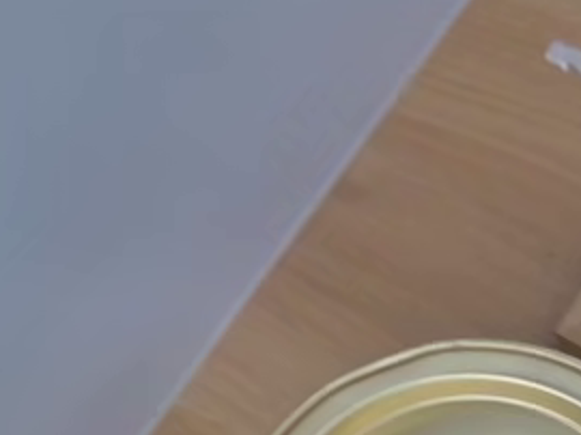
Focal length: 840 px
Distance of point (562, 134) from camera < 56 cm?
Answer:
yes
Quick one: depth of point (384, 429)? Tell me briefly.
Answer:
Somewhere near 28 cm.
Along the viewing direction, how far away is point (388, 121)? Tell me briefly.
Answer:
Roughly 44 cm from the viewpoint.
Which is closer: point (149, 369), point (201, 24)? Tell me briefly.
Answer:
Point (201, 24) is the nearer one.
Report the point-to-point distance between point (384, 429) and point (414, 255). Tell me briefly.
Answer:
They're about 13 cm apart.
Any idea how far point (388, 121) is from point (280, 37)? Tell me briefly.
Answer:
approx 9 cm
